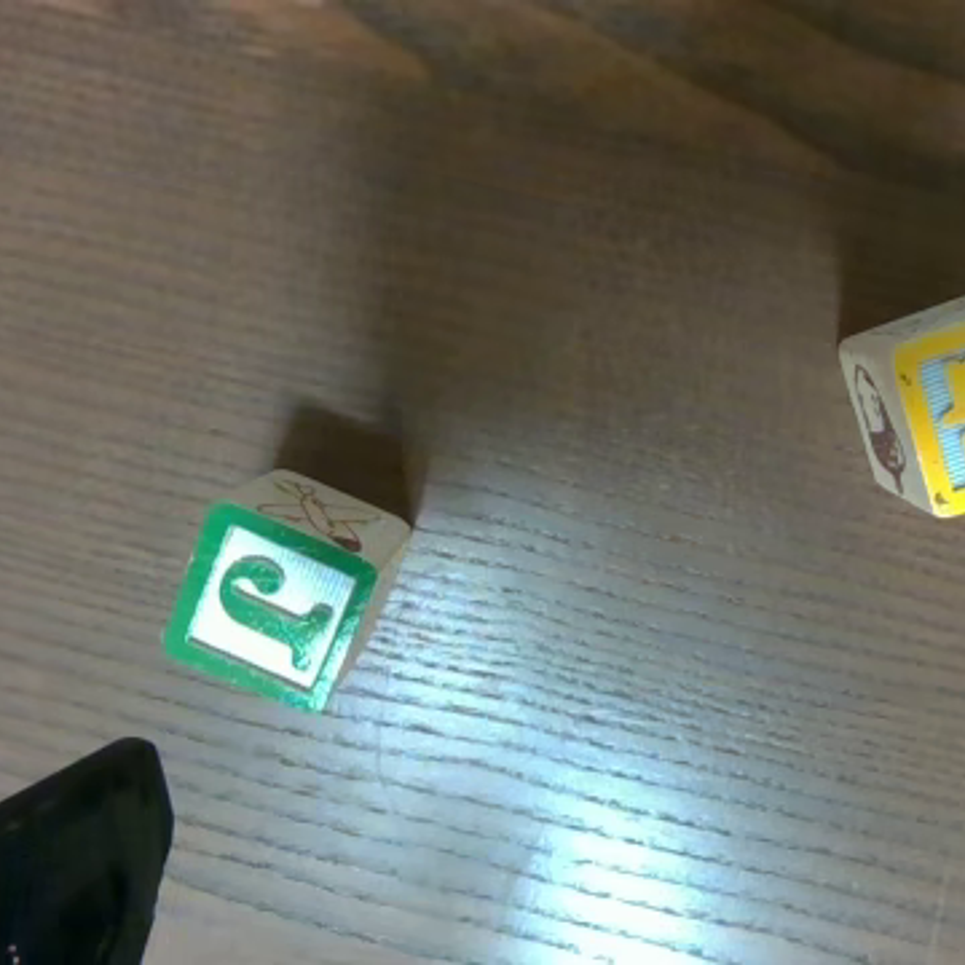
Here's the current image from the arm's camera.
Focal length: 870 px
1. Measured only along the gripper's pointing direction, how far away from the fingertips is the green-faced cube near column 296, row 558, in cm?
5.3 cm.
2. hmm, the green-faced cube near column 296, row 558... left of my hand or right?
Left.
